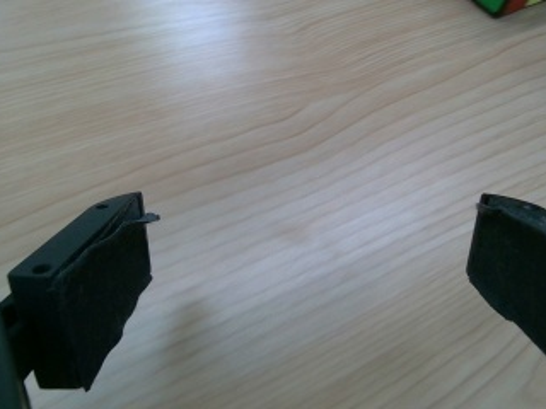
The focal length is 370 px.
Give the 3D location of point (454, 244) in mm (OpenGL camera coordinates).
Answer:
(67, -15, -136)

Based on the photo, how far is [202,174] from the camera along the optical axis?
0.147 metres

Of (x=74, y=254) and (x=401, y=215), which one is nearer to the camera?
(x=74, y=254)

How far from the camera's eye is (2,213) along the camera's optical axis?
13.6 cm

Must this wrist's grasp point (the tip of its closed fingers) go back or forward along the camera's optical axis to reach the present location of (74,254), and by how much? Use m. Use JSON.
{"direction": "back", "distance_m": 0.046}

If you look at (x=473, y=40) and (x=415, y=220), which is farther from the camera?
(x=473, y=40)

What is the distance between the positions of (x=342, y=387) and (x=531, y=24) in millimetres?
213

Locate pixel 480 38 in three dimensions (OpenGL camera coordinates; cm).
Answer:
(10.8, 8.7, -19.3)

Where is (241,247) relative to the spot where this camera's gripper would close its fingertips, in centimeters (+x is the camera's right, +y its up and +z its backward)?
(-2.0, -0.8, -1.9)

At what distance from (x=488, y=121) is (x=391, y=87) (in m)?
0.045

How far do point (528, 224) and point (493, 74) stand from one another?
136 mm

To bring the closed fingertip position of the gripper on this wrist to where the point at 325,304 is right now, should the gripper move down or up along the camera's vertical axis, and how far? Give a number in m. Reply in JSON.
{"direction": "down", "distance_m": 0.026}

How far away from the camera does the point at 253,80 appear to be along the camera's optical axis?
0.172m

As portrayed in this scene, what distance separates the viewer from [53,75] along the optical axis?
0.560ft

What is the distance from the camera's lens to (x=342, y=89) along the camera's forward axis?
0.172m

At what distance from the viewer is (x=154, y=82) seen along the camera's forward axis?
17.0cm

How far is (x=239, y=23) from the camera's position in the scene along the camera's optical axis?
192mm

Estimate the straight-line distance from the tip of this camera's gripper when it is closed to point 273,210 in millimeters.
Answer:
28

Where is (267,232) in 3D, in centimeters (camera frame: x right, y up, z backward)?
(-0.2, -1.0, -13.6)

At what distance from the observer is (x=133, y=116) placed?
160 mm

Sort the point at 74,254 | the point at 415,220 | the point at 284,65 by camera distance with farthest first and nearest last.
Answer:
1. the point at 284,65
2. the point at 415,220
3. the point at 74,254

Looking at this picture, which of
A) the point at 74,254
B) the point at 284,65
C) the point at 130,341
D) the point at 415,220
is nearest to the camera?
the point at 74,254

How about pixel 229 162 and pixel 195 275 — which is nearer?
pixel 195 275

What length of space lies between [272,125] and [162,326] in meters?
0.091

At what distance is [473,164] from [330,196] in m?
0.063

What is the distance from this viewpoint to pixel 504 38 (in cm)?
19.3
